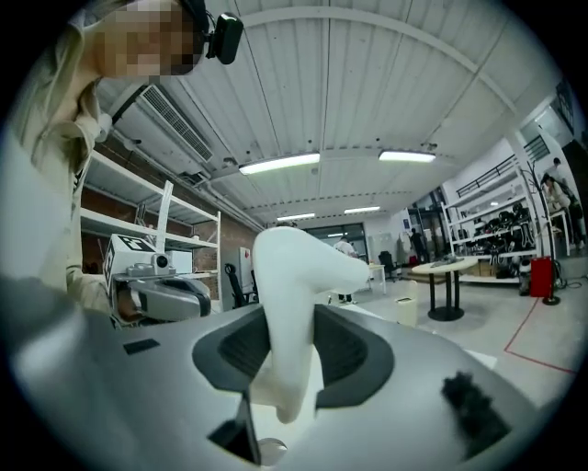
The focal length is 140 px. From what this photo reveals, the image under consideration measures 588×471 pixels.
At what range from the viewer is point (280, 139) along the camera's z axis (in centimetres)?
170.0

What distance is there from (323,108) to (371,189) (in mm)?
2506

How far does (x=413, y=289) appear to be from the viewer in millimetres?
1317

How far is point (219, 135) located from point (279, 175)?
127.1cm

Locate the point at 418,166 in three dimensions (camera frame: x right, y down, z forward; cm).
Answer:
(264.1, -145.7, 222.8)

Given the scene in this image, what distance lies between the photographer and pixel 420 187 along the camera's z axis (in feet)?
9.763

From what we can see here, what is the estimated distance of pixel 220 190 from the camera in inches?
103.28

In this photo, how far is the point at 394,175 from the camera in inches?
101.68

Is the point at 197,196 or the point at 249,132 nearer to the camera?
the point at 249,132

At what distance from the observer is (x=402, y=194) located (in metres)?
3.384

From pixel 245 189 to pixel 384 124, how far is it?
2695 millimetres

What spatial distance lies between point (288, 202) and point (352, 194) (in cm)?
169.9

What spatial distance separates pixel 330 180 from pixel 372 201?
1.822m

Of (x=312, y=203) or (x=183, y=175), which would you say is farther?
(x=312, y=203)

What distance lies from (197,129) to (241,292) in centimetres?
221.0

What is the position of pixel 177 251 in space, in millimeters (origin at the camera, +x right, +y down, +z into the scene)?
(-1195, 172, 1151)

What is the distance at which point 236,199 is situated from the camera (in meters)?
3.083

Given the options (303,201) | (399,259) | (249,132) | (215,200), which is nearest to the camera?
(249,132)

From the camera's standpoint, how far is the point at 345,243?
2797 mm

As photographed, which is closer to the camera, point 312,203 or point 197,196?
point 197,196

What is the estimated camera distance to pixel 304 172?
245.4 centimetres

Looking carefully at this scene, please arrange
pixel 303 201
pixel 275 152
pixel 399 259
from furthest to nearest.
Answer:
1. pixel 399 259
2. pixel 303 201
3. pixel 275 152

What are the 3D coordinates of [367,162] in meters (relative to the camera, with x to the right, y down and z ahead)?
(1.334, -1.336, 2.228)
